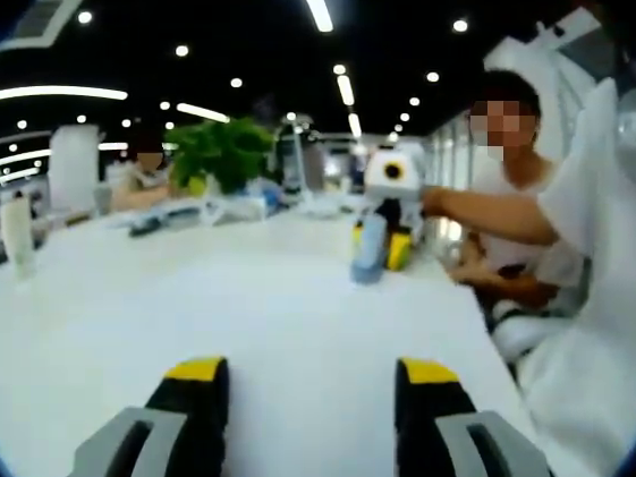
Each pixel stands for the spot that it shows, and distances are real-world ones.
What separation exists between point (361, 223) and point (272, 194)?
14.39 inches

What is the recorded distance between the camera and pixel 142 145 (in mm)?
4296

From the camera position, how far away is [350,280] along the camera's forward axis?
0.782 feet

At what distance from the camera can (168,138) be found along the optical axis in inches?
18.09

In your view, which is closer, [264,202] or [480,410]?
[480,410]

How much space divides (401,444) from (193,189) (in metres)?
0.64

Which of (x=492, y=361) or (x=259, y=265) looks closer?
(x=492, y=361)

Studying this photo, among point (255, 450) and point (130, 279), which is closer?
point (255, 450)

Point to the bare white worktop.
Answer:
[185,297]

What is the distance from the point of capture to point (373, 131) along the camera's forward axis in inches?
221.94

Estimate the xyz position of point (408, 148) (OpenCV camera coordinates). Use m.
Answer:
(0.128, -0.129, 0.311)

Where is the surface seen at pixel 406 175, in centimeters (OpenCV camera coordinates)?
(11.9, -8.6, 30.4)

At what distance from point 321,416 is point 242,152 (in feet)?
1.77

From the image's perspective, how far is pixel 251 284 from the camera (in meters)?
0.23

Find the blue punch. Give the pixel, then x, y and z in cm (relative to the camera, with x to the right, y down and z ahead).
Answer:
[369,249], at (4.7, 1.0, 22.1)

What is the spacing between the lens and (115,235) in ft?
1.42

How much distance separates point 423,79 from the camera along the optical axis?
10.631 feet

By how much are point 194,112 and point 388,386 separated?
5.97 metres

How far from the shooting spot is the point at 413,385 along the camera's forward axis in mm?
80
